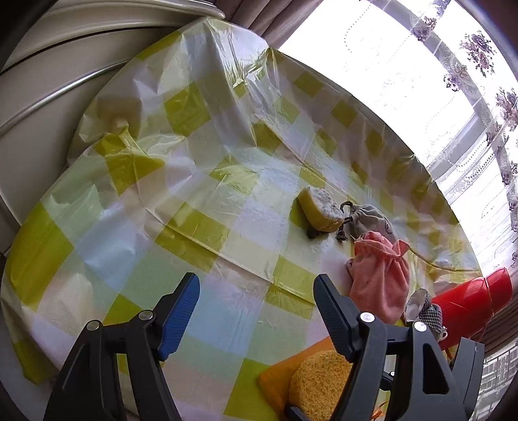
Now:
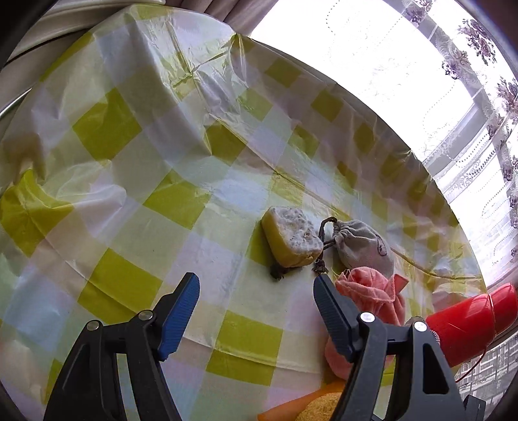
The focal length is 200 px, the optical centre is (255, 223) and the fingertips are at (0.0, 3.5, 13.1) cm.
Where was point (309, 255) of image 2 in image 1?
[335, 221]
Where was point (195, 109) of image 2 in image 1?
[246, 108]
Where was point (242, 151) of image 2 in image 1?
[279, 146]
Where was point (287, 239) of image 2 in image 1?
[320, 207]
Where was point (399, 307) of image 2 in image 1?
[405, 269]
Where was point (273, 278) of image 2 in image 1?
[308, 237]
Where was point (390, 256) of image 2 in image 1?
[395, 235]
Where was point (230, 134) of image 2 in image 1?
[270, 131]
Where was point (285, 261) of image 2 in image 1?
[317, 225]
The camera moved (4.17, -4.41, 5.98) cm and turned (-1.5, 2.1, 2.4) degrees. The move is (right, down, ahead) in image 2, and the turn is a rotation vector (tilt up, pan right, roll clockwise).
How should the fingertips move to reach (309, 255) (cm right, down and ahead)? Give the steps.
Same point in image 1: (335, 221)
Lens distortion: small
Without the rotation = (335, 221) rotated by (1.5, -2.1, -2.4) degrees = (326, 213)
Parallax in y = 213 - 255 = -42 px
Pixels from centre = 213 - 223 = -10 px
Depth = (focal length * move down - pixels from centre * move ahead) / parallax = (200 * (-4.41) - (-10) * 5.98) / (-42) = (-882 - (-59.8)) / (-42) = -822.2 / (-42) = 19.6 cm
Right of the camera ~ 5.4 cm
Down from the camera ~ 3.3 cm
From the fingertips = (right, down, depth) - fingertips = (5.4, 3.3, 19.6) - (0.0, 3.5, 13.1) = (5.4, -0.2, 6.5) cm
Is that point where the fingertips would close? no
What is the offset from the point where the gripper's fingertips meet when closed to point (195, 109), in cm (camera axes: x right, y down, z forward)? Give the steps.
Same point in image 1: (246, 108)
Lens distortion: too large to triangulate
Estimated depth ~ 20.7 cm
Right of the camera ~ -7.4 cm
Down from the camera ~ -13.9 cm
From the fingertips = (right, down, depth) - fingertips = (-7.4, -13.9, 20.7) - (0.0, 3.5, 13.1) = (-7.4, -17.4, 7.6) cm
Is that point where the fingertips would close? no
